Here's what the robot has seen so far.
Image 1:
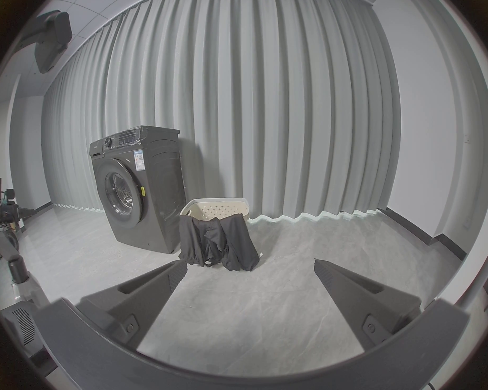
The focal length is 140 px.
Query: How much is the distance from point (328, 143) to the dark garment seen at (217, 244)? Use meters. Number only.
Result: 1.145
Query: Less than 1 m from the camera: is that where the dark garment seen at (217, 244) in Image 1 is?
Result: yes
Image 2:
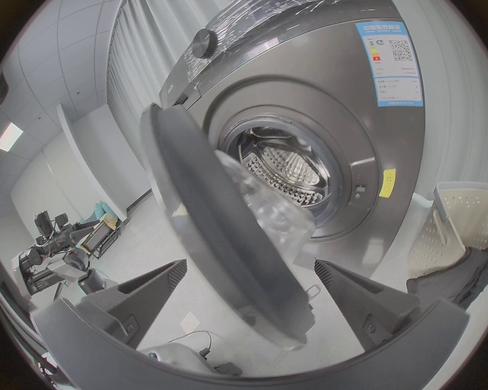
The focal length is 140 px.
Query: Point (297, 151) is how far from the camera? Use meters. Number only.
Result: 0.526
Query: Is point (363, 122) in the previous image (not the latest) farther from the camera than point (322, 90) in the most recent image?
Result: yes
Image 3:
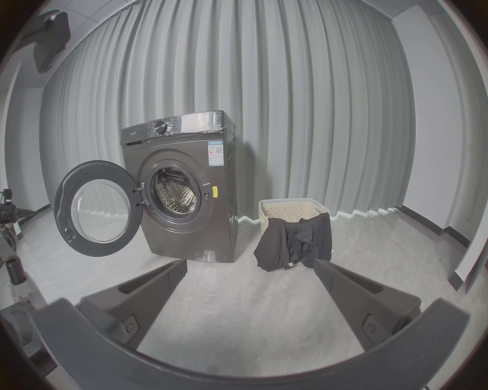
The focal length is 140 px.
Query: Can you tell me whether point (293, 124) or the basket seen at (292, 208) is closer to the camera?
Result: basket seen at (292, 208)
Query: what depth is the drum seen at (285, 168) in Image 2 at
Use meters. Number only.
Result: 0.620
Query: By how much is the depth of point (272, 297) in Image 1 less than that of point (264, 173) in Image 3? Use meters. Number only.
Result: 0.590
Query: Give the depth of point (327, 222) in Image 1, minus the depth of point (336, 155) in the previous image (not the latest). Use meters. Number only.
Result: 0.996
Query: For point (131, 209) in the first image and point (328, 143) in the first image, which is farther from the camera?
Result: point (328, 143) in the first image
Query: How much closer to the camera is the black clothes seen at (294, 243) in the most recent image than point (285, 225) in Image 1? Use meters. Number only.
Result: 0.557
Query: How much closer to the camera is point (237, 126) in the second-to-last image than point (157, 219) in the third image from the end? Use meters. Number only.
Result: 0.477
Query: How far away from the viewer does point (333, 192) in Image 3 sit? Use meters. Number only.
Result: 1.185
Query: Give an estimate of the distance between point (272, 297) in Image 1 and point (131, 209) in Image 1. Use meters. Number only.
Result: 1.053
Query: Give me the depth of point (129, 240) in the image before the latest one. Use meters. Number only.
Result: 1.580
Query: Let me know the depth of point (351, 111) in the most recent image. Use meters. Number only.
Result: 0.928
